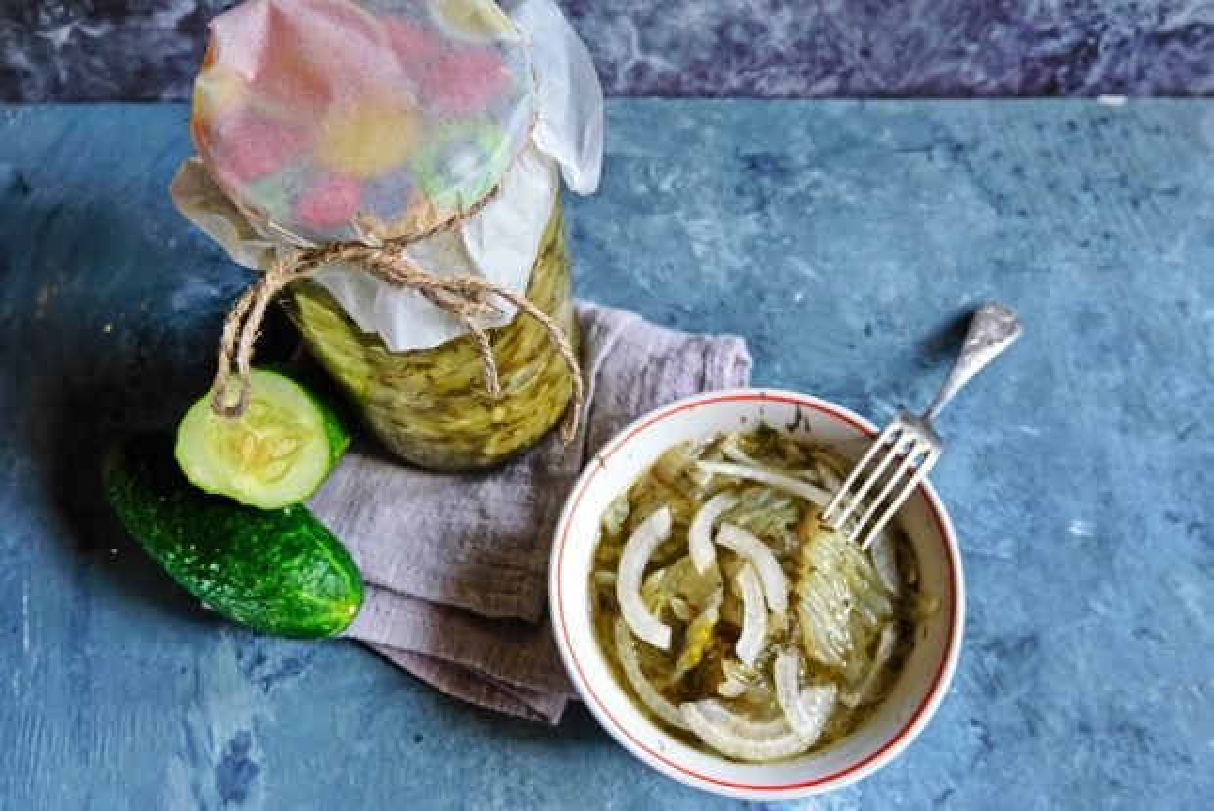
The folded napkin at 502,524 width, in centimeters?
Approx. 15.7 cm
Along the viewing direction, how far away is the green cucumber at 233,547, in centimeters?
Approx. 73.3 cm
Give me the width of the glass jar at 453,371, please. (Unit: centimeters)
Approx. 9.9 cm
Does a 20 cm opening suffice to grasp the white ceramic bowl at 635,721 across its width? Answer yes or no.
Yes
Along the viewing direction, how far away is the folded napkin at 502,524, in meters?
Approx. 0.774 m
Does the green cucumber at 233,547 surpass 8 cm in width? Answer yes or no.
No
